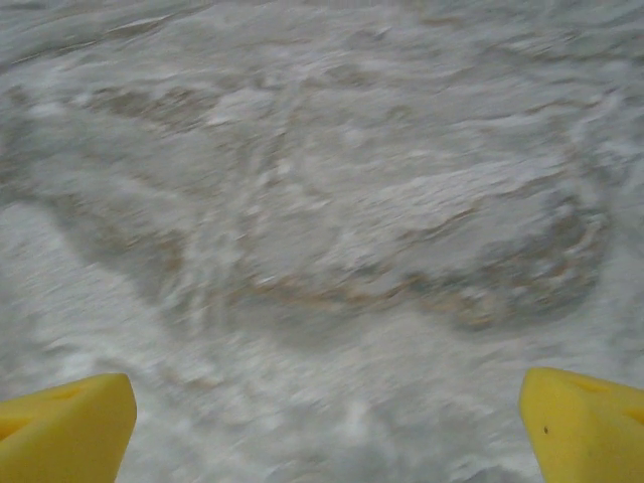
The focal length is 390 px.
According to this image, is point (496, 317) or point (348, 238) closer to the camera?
point (496, 317)

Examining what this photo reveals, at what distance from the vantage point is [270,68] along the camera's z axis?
308 millimetres

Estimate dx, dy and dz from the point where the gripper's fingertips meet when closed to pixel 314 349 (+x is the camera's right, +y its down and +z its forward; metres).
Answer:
(-0.006, 0.024, 0.123)

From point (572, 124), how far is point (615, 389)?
22.1 centimetres

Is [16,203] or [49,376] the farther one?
[16,203]

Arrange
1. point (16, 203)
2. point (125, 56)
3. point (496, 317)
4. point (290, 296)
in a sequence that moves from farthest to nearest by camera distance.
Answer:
1. point (125, 56)
2. point (16, 203)
3. point (290, 296)
4. point (496, 317)

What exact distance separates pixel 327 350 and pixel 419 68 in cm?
20.8

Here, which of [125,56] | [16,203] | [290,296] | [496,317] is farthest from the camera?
[125,56]

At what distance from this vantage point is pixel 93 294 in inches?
10.00

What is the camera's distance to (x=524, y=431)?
184mm

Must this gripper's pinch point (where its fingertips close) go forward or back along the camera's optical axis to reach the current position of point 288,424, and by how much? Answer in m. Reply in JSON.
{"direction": "forward", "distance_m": 0.110}

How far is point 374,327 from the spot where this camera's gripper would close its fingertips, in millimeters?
126

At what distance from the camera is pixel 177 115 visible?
305 millimetres

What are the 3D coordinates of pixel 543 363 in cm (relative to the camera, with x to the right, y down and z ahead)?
(11.0, 6.1, 19.4)

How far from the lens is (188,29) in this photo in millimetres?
344

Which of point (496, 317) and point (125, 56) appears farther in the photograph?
point (125, 56)

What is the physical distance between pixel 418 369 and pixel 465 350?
26 mm

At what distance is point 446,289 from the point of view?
21.7cm

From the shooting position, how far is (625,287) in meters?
0.202

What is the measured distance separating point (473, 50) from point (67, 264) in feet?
1.057

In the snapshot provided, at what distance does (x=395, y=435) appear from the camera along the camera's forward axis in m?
0.193

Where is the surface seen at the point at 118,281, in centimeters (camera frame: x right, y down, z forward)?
(-13.4, 2.6, 25.5)

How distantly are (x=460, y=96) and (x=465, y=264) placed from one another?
0.122m

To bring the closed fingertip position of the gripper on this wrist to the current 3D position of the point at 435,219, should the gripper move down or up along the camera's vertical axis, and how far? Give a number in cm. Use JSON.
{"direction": "up", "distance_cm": 4.9}

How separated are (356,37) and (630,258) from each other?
23.9 cm

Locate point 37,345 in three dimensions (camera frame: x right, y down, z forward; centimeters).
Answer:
(-18.1, 6.6, 24.6)

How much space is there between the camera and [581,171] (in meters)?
0.231
